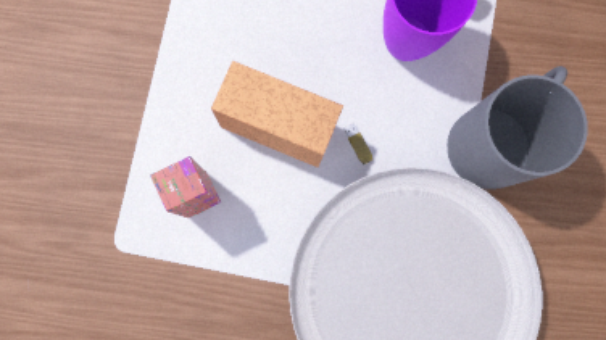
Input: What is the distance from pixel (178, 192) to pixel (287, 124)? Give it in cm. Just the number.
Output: 11.9
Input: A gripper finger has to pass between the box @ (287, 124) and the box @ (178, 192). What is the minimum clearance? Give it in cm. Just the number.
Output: 5.1
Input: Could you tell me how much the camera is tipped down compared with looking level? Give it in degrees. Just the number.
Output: 82
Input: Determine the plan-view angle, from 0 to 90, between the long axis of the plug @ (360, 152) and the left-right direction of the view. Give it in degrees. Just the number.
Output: 63
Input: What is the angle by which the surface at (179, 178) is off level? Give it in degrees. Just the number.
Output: 0
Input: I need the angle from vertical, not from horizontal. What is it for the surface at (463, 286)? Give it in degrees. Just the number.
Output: 90
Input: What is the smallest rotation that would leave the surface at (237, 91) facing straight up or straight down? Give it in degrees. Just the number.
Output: 0
